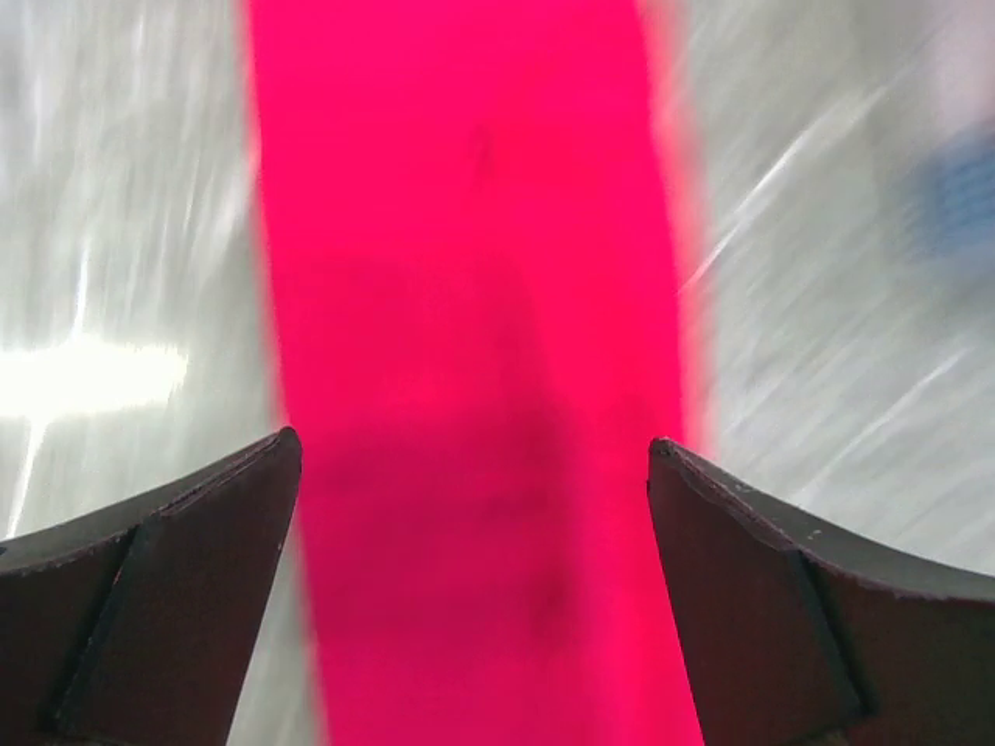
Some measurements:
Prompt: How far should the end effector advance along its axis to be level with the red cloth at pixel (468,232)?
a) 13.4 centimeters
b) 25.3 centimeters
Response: a) 13.4 centimeters

